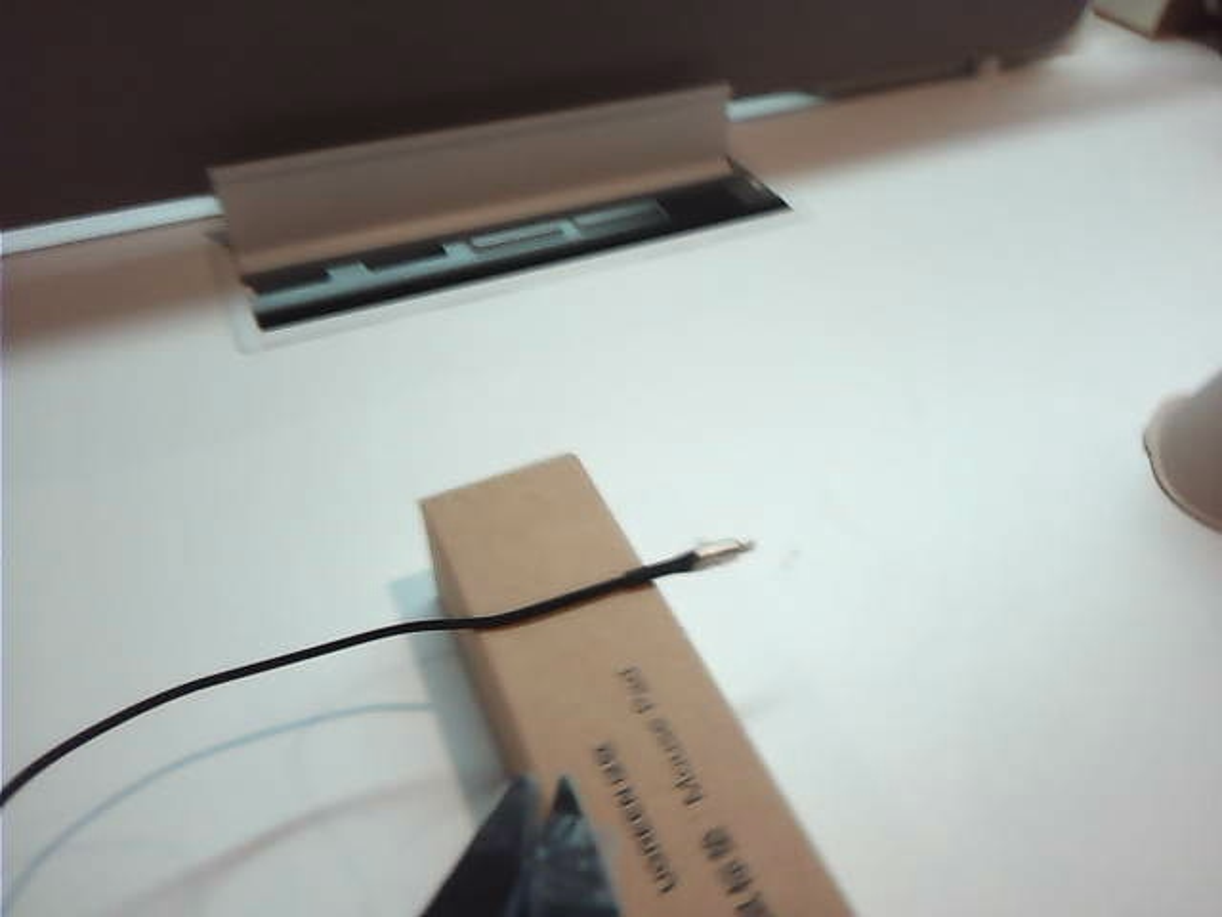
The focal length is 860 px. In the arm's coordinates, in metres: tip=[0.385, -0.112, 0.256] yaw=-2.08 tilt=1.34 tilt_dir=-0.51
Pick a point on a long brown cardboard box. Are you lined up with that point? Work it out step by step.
Long brown cardboard box: pixel (611, 709)
Where the gripper would land if lowered vertically: below the image
Offset right in the image ~ 0.004 m
Offset up in the image ~ 0.109 m
Image right, in the arm's axes = (cos(yaw), sin(yaw)) = (cos(-2.08), sin(-2.08)) = (-0.487, -0.873)
Image up, in the arm's axes = (-sin(yaw), cos(yaw)) = (0.873, -0.487)
Move = offset right * image right + offset up * image up = 0.004 * (-0.487, -0.873) + 0.109 * (0.873, -0.487) = (0.093, -0.057) m
New position = tip + move = (0.385, -0.112) + (0.093, -0.057) = (0.478, -0.169) m
Length of the move = sqrt(0.093**2 + (-0.057)**2) = 0.109 m
Lined up (within 0.02 m)? 0.109 >= 0.02, so no
